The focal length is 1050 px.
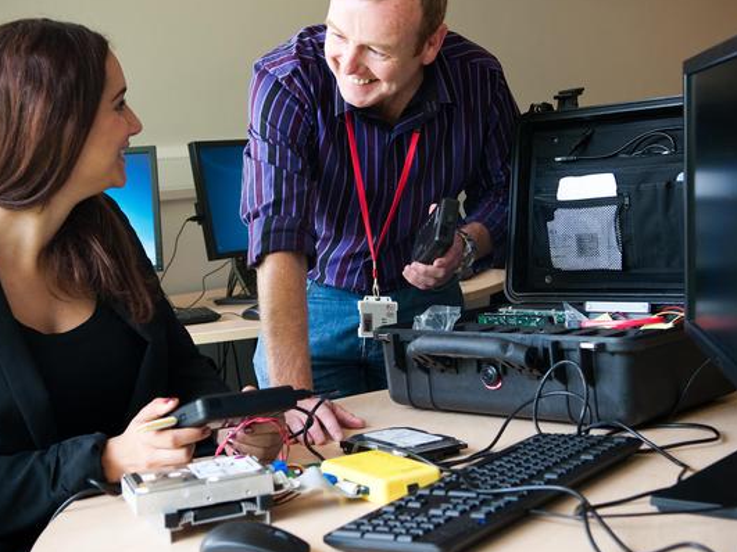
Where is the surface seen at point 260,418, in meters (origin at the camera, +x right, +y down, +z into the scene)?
(-0.15, 0.19, 1.44)

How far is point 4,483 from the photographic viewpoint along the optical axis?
137 centimetres

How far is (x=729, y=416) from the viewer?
1.57 meters

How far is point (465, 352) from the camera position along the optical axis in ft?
5.23

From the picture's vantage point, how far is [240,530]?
107 centimetres

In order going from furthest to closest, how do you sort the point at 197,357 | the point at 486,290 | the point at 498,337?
the point at 486,290 → the point at 197,357 → the point at 498,337

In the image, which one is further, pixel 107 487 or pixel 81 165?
pixel 81 165

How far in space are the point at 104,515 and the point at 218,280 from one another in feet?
8.36

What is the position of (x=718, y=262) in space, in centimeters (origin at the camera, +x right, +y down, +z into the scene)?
(40, -1, 120)

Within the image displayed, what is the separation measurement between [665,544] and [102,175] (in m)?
1.02

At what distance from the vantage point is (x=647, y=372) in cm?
149

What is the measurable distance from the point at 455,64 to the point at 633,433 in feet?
3.21

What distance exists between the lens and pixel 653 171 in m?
1.93

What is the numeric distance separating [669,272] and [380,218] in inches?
21.7

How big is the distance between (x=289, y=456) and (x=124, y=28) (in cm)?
240

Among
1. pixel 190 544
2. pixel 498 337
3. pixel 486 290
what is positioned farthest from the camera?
pixel 486 290

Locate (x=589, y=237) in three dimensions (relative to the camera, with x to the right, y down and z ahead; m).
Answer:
(0.41, -0.07, 1.97)

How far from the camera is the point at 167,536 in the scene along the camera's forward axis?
1.15 metres

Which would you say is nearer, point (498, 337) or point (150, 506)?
point (150, 506)

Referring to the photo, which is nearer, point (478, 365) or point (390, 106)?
point (478, 365)

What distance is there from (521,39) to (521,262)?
9.37ft

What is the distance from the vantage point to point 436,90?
6.80ft

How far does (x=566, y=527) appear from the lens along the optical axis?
3.62ft
